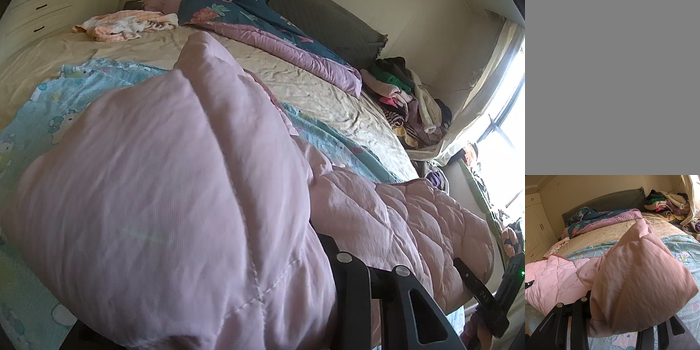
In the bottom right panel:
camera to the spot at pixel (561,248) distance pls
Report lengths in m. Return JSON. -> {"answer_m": 0.951}
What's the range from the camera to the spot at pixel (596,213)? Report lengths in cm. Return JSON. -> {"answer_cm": 126.1}
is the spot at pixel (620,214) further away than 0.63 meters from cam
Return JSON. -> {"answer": true}
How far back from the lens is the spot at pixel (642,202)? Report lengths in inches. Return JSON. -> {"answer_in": 54.9}
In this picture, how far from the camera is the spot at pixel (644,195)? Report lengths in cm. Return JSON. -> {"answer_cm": 128.8}
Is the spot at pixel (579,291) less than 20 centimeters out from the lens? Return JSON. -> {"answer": true}
